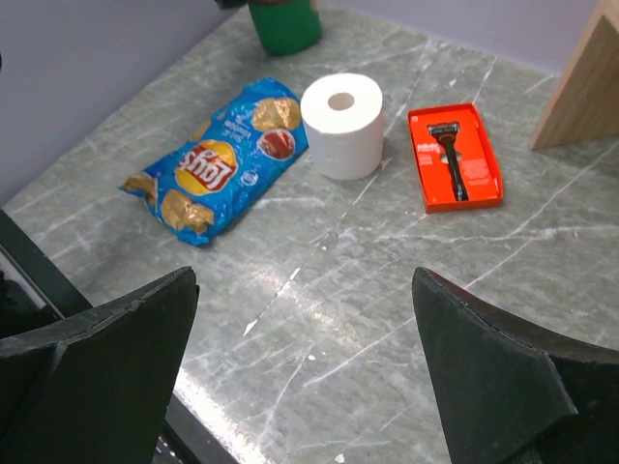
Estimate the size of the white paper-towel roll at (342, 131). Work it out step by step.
True size ≈ 14.3 cm
Opposite edges: (340, 73), (344, 179)
Size in pixels = √((344 − 340)² + (179 − 73)²) = 106 px
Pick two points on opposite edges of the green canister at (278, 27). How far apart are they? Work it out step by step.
True size ≈ 12.0 cm
Opposite edges: (255, 27), (320, 27)
Size in pixels = 320 − 255 = 65 px
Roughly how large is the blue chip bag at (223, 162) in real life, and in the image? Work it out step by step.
True size ≈ 27.2 cm
Opposite edges: (158, 218), (298, 100)
Size in pixels = √((298 − 158)² + (218 − 100)²) = 183 px
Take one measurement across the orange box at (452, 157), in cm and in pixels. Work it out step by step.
True size ≈ 10.2 cm
Opposite edges: (417, 164), (492, 151)
Size in pixels = √((492 − 417)² + (164 − 151)²) = 76 px
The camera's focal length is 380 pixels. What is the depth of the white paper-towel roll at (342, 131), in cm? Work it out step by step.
Depth = focal length × true size / size in pixels = 380 × 14.3 / 106 = 51.3 cm
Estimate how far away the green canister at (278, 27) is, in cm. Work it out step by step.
Depth = focal length × true size / size in pixels = 380 × 12.0 / 65 = 70.2 cm
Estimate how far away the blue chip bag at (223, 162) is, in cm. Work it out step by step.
Depth = focal length × true size / size in pixels = 380 × 27.2 / 183 = 56.5 cm
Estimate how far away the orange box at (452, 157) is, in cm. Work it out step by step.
Depth = focal length × true size / size in pixels = 380 × 10.2 / 76 = 51.0 cm
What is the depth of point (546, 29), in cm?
56.5
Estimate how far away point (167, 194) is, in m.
0.541
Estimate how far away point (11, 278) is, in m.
0.571
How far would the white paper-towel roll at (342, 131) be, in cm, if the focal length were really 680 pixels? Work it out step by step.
Depth = focal length × true size / size in pixels = 680 × 14.3 / 106 = 91.7 cm
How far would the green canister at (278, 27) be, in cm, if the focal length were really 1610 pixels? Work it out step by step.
Depth = focal length × true size / size in pixels = 1610 × 12.0 / 65 = 297.2 cm
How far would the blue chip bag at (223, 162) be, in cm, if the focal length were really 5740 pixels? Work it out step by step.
Depth = focal length × true size / size in pixels = 5740 × 27.2 / 183 = 853.2 cm
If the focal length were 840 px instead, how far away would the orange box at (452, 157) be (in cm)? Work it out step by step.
Depth = focal length × true size / size in pixels = 840 × 10.2 / 76 = 112.7 cm
